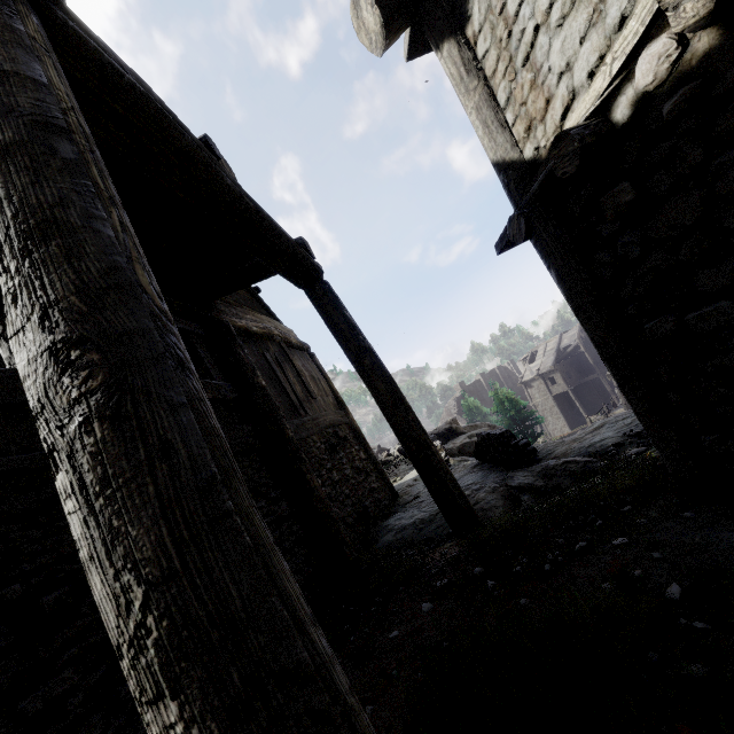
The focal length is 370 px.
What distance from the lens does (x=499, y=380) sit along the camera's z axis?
60.2 meters

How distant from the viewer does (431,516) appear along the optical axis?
22.5 ft

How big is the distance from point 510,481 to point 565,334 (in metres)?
43.9

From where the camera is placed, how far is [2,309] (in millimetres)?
3391

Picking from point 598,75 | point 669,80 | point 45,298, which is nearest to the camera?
point 45,298

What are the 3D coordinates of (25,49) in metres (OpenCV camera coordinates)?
(-1.39, -1.29, 1.50)

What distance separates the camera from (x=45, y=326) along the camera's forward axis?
40.7 inches

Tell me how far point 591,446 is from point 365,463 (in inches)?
211

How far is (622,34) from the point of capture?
229 cm

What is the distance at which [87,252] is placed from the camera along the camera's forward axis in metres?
1.14

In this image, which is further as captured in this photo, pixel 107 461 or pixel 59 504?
pixel 59 504

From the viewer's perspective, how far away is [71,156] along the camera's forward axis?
4.33ft

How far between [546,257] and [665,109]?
150 cm

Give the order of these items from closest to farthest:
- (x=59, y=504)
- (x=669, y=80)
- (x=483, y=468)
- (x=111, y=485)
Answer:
(x=111, y=485)
(x=669, y=80)
(x=59, y=504)
(x=483, y=468)

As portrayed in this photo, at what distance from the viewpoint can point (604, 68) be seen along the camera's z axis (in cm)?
246

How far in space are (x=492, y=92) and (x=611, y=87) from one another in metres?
1.52

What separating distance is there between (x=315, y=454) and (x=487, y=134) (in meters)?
5.96

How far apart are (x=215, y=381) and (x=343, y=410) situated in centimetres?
567

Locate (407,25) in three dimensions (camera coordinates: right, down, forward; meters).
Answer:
(0.47, -3.94, 4.24)

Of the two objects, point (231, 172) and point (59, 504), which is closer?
point (59, 504)

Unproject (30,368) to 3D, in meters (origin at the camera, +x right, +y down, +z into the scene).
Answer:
(-0.96, 0.00, 1.05)

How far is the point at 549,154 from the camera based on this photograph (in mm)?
2859
